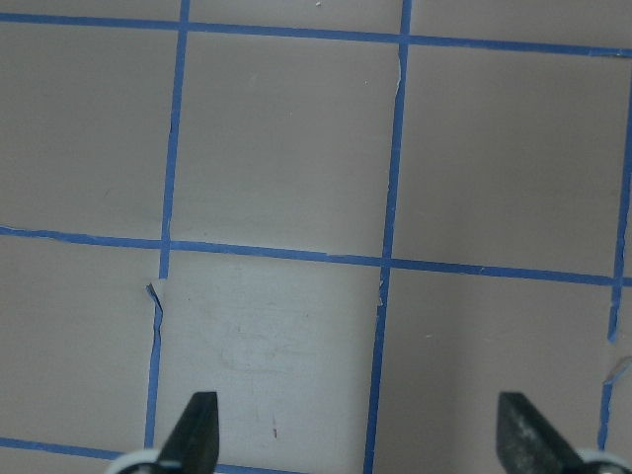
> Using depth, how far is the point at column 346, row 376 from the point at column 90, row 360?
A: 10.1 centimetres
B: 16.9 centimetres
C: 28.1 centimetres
C
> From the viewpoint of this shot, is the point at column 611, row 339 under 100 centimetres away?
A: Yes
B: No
A
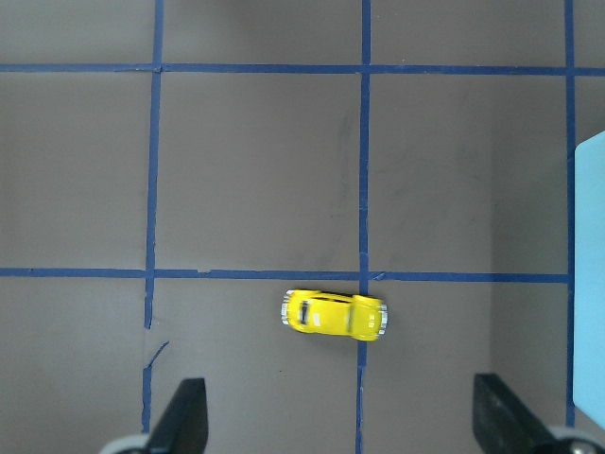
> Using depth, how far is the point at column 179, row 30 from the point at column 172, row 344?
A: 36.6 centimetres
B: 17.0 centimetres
A
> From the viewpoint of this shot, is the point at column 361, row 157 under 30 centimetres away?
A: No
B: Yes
A
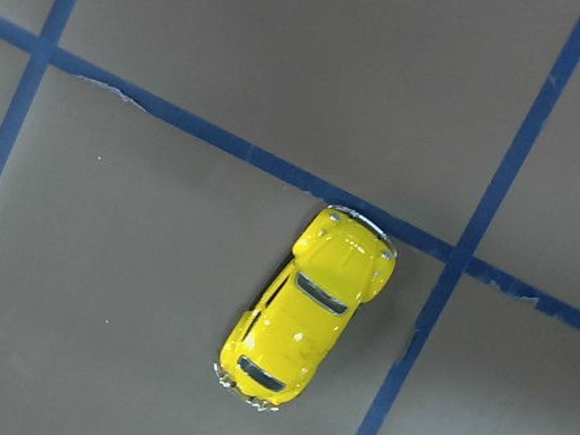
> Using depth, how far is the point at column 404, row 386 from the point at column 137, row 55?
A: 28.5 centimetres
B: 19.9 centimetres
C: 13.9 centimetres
B
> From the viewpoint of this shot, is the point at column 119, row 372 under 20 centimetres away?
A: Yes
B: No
B
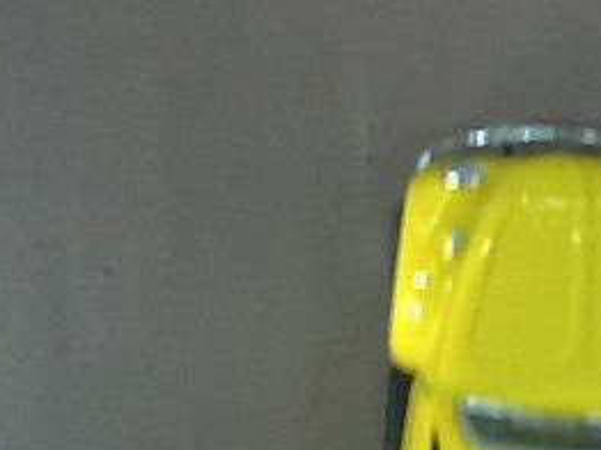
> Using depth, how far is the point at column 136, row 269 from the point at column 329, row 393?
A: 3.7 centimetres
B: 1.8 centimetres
A
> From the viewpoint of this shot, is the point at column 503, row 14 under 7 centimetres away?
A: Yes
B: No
B
